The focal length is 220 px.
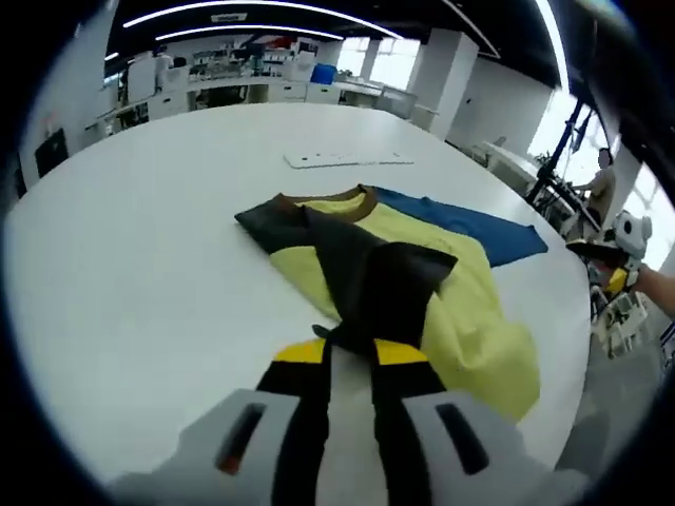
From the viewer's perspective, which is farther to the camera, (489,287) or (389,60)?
(389,60)

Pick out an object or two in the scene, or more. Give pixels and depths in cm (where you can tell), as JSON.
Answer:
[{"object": "flat white sheet", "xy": [348, 160], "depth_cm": 39.7}, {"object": "standing person", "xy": [603, 185]}, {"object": "white round table", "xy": [138, 264]}]

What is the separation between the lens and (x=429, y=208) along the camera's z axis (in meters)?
0.33

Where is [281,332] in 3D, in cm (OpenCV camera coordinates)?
(-5.1, 6.4, 15.6)

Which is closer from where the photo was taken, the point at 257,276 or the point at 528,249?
the point at 257,276

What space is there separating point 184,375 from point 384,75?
21.519 ft

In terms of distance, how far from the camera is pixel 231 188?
26.7 centimetres

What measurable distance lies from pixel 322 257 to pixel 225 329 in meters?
0.10

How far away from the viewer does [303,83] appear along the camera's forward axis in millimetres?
1765

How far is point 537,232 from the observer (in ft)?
1.34

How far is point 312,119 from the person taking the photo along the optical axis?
58.4cm

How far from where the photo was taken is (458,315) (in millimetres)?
168

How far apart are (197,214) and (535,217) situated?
32.40 inches

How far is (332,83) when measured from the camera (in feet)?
7.08

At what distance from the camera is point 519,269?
28.6cm

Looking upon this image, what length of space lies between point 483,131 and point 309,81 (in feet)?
13.11

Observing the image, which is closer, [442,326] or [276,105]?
[442,326]

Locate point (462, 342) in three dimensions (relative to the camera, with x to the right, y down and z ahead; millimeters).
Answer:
(88, 72, 144)
